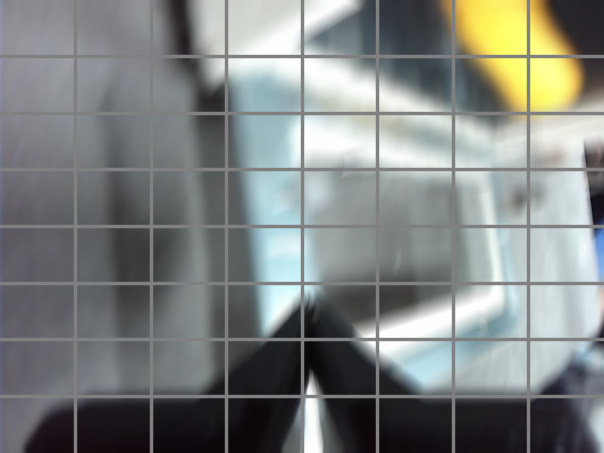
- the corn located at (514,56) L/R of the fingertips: Right.
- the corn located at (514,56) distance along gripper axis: 174 mm.
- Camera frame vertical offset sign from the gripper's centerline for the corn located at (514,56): Up.
